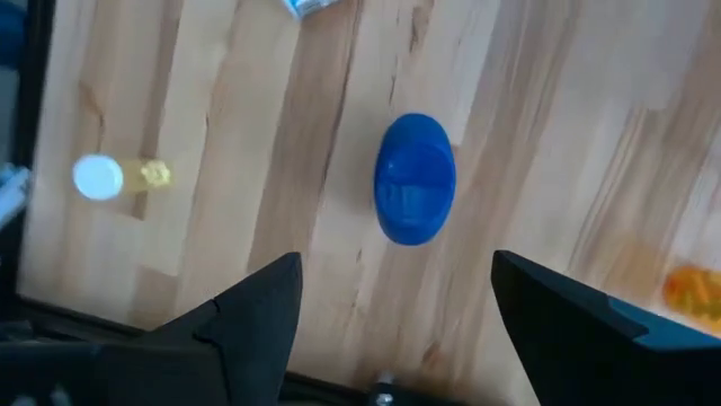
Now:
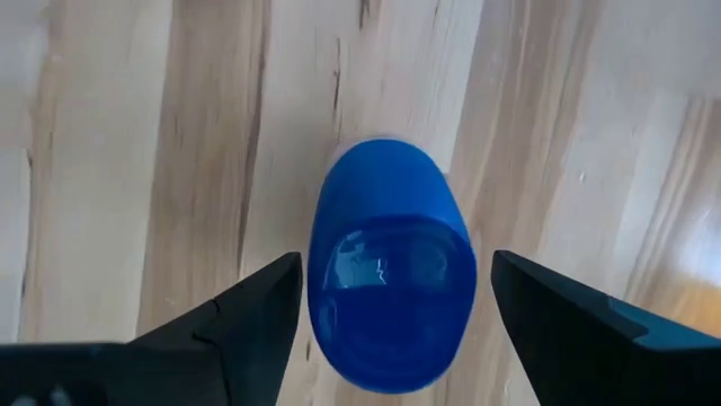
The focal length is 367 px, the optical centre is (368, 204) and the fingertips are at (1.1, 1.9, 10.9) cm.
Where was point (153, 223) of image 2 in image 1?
[271, 168]
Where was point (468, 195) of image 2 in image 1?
[471, 162]
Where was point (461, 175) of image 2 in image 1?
[467, 148]
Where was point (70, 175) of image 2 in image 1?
[228, 130]
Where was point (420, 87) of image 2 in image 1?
[445, 90]
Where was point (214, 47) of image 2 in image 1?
[321, 58]
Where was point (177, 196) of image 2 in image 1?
[288, 151]
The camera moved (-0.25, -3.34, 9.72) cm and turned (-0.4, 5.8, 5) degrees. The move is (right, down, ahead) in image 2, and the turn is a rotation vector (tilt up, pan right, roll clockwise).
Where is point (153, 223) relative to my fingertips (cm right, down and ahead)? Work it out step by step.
In image 1: (271, 168)
Lens distortion: small
Corrected for the turn = (271, 168) rotated by (0.4, -5.8, -5) degrees = (227, 175)
Shift in x = 227 - 153 = 74 px
Pixels from centre = 227 - 368 = -141 px
Depth = (focal length × move right - pixels from centre × move ahead) / shift = (367 × (-0.25) - (-141) × 9.72) / 74 = (-91.75 - (-1370.52)) / 74 = 1278.77 / 74 = 17.3 cm
Right of the camera = (x - centre x) × depth / focal length = (153 - 368) × 17.3 / 367 = -10.1 cm
Down from the camera = (y - centre y) × depth / focal length = (223 - 204) × 17.3 / 367 = 0.9 cm
From the fingertips = (right, down, depth) - fingertips = (-10.1, 0.9, 17.3) - (1.1, 1.9, 10.9) = (-11.2, -1.0, 6.4) cm
Is that point where the fingertips would close? no
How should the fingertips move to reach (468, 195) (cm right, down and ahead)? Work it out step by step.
In image 1: (471, 162)
Lens distortion: small
Corrected for the turn = (471, 162) rotated by (0.4, -5.8, -5) degrees = (428, 153)
Shift in y = 153 - 195 = -42 px
Pixels from centre = 153 - 204 = -51 px
Depth = (focal length × move down - pixels from centre × move ahead) / shift = (367 × (-3.34) - (-51) × 9.72) / (-42) = (-1225.78 - (-495.72)) / (-42) = -730.06 / (-42) = 17.4 cm
Right of the camera = (x - centre x) × depth / focal length = (468 - 368) × 17.4 / 367 = 4.7 cm
Down from the camera = (y - centre y) × depth / focal length = (195 - 204) × 17.4 / 367 = -0.4 cm
From the fingertips = (right, down, depth) - fingertips = (4.7, -0.4, 17.4) - (1.1, 1.9, 10.9) = (3.6, -2.3, 6.5) cm
Is that point where the fingertips would close? no
